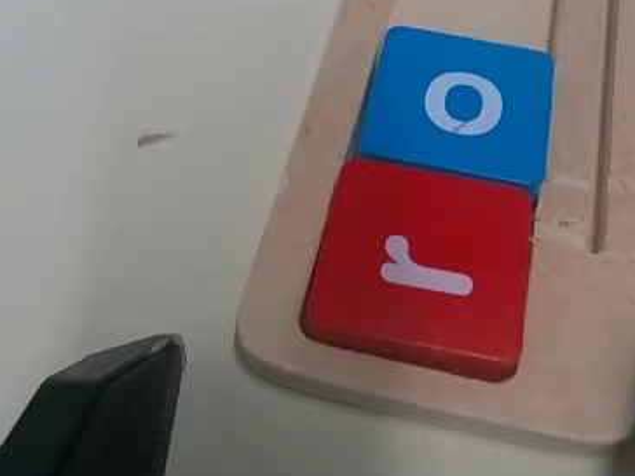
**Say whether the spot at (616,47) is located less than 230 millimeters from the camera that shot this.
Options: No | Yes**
Yes

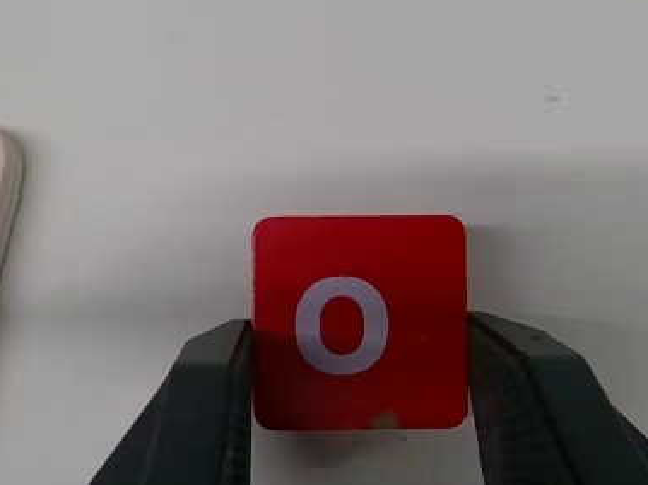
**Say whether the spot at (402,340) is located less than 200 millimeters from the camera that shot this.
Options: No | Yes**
Yes

